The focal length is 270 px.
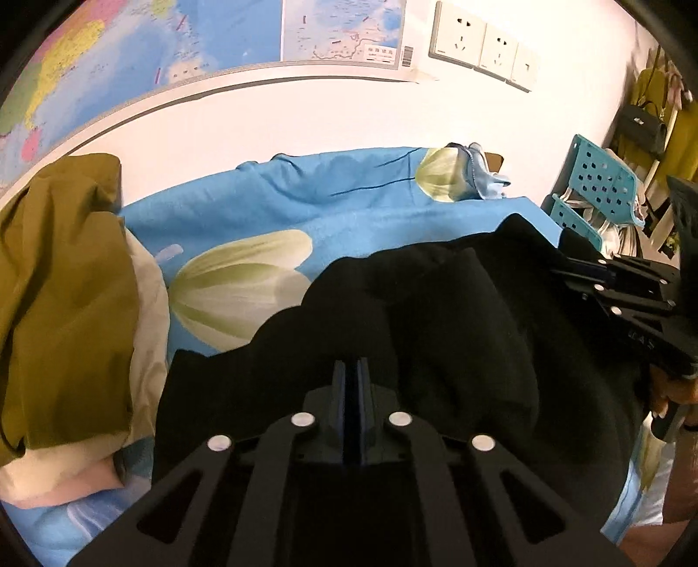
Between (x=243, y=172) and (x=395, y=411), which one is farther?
(x=243, y=172)

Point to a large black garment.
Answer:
[436,327]

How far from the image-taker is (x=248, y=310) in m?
0.197

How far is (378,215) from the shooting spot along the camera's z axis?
0.843 ft

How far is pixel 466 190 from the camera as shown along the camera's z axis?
329mm

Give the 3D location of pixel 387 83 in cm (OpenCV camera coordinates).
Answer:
(3.9, -22.5, 21.8)

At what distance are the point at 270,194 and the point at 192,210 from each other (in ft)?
0.261

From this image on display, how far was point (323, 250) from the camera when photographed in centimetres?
23.0

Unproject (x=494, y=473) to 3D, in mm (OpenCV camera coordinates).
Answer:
(35, 43, 48)

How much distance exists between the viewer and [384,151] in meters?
0.276

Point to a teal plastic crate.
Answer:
(598, 183)

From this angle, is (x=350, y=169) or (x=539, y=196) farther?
(x=539, y=196)

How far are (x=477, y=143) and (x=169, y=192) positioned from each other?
400 mm

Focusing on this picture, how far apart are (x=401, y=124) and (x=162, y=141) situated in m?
0.255

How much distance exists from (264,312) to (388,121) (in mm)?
242

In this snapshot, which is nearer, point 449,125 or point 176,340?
point 176,340

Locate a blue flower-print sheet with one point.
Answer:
(349, 210)

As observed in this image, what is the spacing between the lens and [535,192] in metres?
0.484

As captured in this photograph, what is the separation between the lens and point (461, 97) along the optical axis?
0.839 feet

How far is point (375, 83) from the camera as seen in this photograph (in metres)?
0.214
